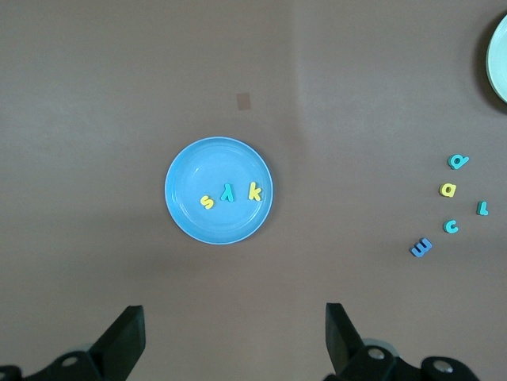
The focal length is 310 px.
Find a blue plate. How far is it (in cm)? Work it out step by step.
Location: (217, 157)
Endpoints: (202, 139), (236, 241)
Apparent span = √((236 - 202)² + (241 - 139)²) = 108 px
Physical span ≈ 19.9 cm
Distance from the camera = focal length × physical span / apparent span = 310 × 19.9 / 108 = 57.1 cm
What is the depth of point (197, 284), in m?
0.608
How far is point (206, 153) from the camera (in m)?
0.569
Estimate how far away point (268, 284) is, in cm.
60.7
